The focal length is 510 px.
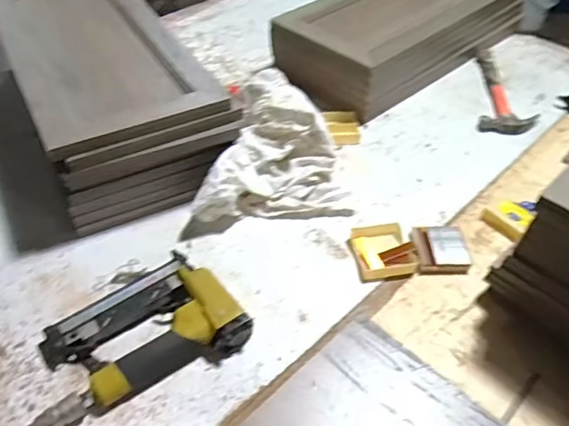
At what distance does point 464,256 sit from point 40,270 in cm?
53.5

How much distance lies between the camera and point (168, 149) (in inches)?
26.44

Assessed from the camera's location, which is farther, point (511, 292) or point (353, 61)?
point (353, 61)

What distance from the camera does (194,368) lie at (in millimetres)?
549

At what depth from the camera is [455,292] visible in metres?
0.629

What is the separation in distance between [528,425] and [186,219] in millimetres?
468

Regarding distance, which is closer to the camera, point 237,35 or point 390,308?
point 390,308

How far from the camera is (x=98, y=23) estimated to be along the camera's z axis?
79.2 cm

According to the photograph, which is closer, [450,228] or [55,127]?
[55,127]

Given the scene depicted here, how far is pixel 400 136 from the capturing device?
2.753 ft

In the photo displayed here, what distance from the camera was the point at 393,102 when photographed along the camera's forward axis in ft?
2.853

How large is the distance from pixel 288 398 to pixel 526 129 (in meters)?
0.612

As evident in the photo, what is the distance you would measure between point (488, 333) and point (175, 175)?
0.444 m

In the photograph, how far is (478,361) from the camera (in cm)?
56.7

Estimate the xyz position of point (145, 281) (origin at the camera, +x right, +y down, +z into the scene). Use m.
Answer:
(-0.162, 0.081, 0.594)

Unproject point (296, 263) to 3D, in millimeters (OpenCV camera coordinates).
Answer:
(15, 64, 649)

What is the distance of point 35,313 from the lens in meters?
0.591

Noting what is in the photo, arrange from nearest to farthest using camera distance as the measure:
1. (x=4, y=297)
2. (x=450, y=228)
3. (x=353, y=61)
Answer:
(x=4, y=297), (x=450, y=228), (x=353, y=61)

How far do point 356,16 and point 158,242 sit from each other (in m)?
0.519

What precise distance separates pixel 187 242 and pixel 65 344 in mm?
198

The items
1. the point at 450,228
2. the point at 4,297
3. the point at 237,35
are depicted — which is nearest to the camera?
the point at 4,297

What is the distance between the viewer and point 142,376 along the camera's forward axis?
20.43 inches

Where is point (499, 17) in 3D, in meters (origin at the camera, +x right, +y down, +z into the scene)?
(0.441, -0.400, 1.045)
